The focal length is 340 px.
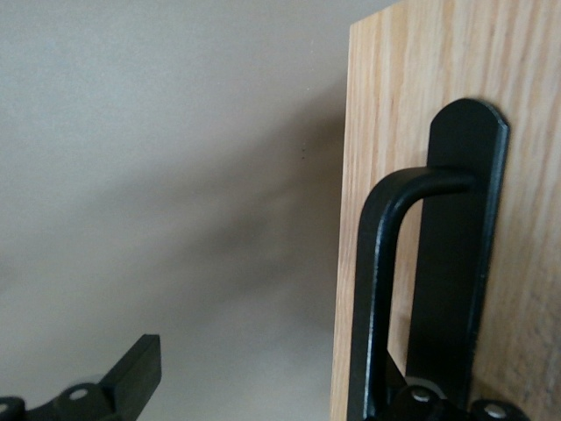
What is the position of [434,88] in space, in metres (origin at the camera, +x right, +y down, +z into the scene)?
(0.056, -0.047, 0.125)

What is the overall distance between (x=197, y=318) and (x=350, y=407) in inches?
10.37

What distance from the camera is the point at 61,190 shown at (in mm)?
283

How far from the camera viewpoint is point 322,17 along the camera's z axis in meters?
0.311

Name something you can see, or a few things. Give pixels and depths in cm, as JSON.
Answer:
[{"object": "handle", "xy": [385, 289], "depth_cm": 10.3}]

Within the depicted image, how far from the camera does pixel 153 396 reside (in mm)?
359

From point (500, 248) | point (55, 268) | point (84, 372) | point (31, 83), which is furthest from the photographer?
point (84, 372)

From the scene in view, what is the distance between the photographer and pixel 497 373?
109mm

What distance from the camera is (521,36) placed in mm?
97

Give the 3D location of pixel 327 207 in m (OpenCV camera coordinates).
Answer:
(0.048, -0.008, 0.367)

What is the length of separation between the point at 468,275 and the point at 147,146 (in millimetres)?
268

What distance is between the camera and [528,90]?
96 mm

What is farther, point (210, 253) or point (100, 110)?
point (210, 253)

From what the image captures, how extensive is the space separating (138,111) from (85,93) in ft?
0.132

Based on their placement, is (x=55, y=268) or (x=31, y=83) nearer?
(x=31, y=83)

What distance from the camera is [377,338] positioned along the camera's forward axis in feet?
0.346

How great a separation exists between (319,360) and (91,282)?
0.275 m

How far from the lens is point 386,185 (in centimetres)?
10.4
